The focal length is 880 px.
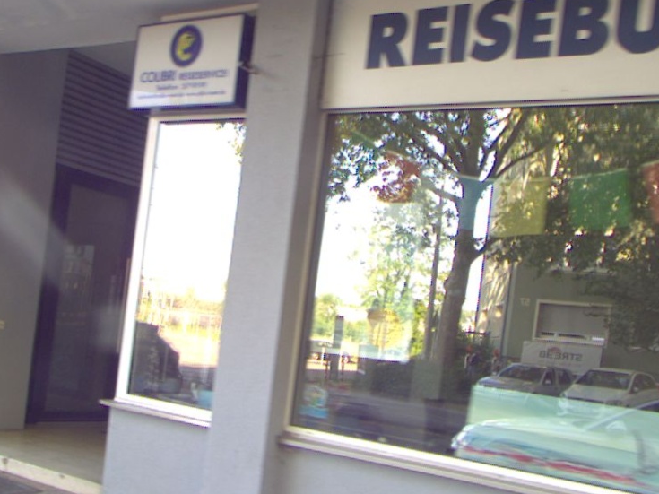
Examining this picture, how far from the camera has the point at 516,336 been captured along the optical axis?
1007 centimetres

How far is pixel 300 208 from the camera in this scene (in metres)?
5.10

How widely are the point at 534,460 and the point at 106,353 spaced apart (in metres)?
5.51

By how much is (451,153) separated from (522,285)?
152 inches

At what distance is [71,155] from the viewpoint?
8.34m

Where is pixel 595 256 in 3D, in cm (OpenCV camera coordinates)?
(291, 13, 1023)

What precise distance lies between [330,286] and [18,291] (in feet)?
11.9

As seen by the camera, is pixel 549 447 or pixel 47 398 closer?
pixel 549 447

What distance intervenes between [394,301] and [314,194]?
0.79m

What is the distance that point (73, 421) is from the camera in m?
8.41

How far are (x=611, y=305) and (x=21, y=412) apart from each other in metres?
6.58

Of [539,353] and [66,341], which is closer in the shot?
[66,341]

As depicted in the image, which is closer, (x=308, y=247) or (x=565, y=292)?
(x=308, y=247)

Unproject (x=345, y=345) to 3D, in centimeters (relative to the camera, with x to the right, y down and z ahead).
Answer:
(8, 54, 503)

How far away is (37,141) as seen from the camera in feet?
25.0

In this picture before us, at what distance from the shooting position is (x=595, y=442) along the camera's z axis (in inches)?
175

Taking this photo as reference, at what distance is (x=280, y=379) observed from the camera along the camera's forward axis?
5015mm

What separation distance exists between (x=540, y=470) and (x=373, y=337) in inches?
43.5

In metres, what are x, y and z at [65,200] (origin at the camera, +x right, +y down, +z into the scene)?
(-2.51, -0.43, 8.27)

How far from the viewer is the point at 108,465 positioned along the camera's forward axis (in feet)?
21.2

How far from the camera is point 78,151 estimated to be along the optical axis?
8.39 metres

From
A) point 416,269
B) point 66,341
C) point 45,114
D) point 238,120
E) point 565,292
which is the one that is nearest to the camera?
point 416,269

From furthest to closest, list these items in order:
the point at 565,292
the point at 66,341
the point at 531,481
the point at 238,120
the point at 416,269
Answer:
the point at 565,292
the point at 66,341
the point at 238,120
the point at 416,269
the point at 531,481
